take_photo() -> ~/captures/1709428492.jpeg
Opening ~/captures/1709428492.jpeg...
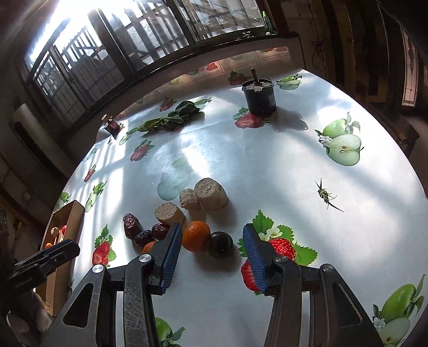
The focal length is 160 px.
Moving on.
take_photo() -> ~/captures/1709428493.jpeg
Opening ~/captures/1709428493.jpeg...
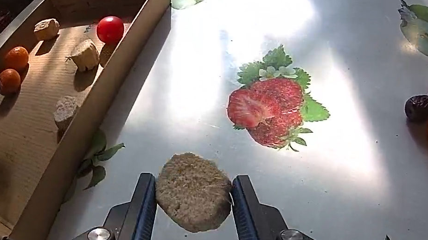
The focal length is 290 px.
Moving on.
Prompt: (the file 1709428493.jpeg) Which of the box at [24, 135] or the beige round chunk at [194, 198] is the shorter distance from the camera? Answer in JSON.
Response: {"value": "beige round chunk"}

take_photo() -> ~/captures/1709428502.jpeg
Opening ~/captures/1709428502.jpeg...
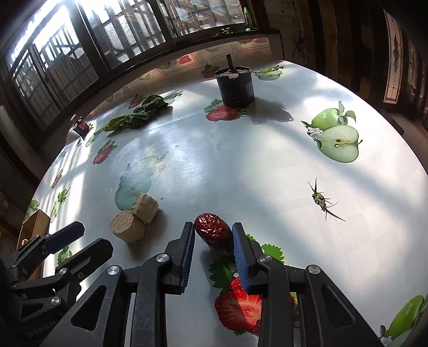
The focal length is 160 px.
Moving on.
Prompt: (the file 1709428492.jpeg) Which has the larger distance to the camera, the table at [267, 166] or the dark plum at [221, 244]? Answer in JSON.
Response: {"value": "table"}

